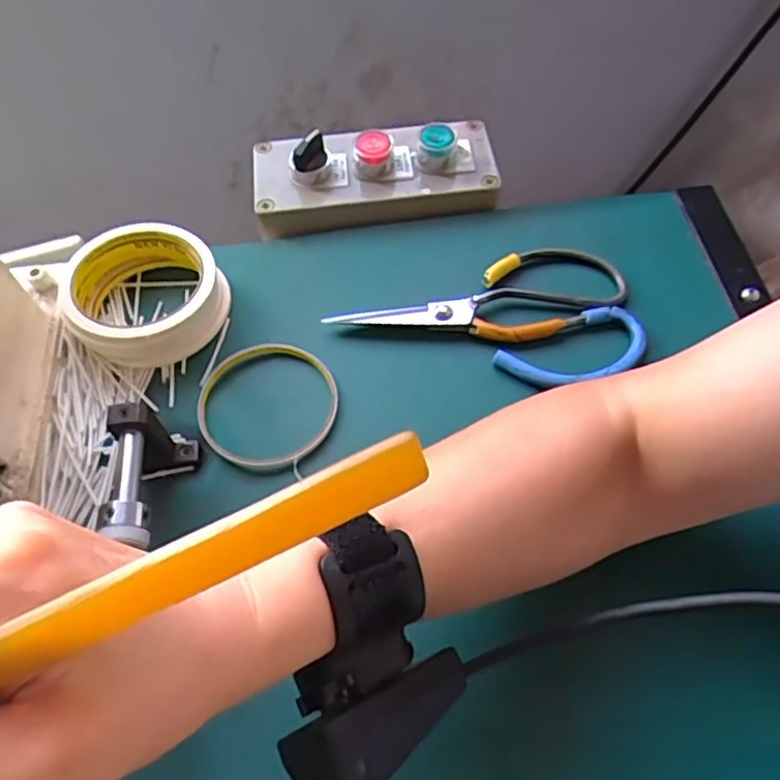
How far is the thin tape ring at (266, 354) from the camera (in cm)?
38.7
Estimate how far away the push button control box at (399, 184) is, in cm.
46.6
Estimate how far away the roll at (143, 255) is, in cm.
41.1
